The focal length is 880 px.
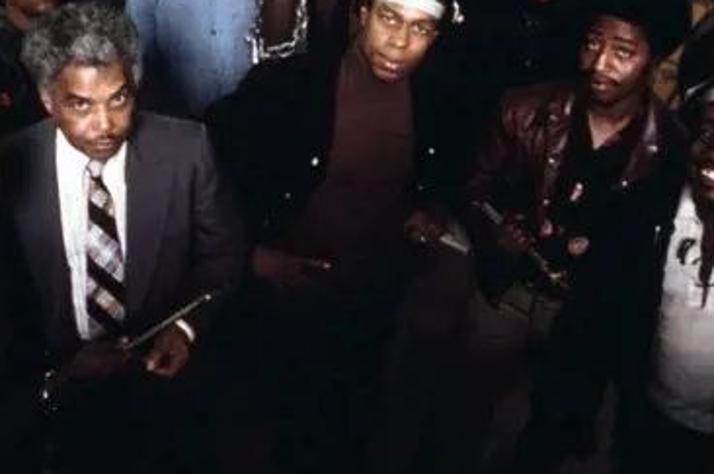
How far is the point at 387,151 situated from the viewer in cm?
370

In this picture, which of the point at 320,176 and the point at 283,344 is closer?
the point at 320,176

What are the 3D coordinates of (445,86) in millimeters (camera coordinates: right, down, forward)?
(378, -646, 3792)

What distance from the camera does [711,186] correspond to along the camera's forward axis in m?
3.02

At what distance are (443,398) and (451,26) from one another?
5.71 feet

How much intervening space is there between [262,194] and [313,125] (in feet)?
1.35

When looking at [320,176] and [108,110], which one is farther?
[320,176]

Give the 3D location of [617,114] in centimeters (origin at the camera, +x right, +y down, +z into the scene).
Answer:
(102, -49, 353)

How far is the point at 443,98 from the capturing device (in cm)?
379

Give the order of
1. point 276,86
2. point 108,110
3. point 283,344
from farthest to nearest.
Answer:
point 283,344, point 276,86, point 108,110

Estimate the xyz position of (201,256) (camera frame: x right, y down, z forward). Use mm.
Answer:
(-624, 78, 3516)

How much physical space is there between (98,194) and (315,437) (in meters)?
1.97

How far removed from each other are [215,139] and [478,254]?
1.24m

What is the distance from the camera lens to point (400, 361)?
406 cm

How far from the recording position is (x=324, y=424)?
15.1 ft

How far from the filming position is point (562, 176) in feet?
11.9

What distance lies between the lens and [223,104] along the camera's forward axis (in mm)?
3817

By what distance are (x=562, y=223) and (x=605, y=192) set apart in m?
0.21

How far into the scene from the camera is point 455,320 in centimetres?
398

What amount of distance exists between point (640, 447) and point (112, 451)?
2.11 m

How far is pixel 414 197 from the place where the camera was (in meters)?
3.86

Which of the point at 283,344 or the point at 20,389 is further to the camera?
the point at 283,344

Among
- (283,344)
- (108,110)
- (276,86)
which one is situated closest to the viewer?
(108,110)
